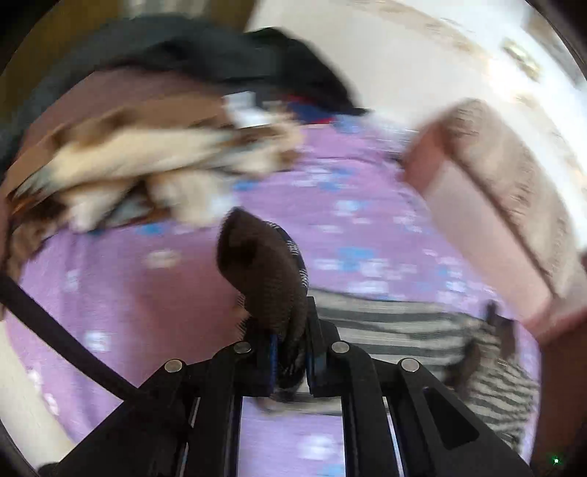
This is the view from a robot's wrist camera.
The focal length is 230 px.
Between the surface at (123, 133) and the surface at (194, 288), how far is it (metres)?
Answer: 0.145
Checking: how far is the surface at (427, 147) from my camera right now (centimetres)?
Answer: 47.7
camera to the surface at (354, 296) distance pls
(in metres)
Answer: 0.245
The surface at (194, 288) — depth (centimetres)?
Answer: 18.3
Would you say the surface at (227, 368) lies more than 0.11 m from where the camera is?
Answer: No
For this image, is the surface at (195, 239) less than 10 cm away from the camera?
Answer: No
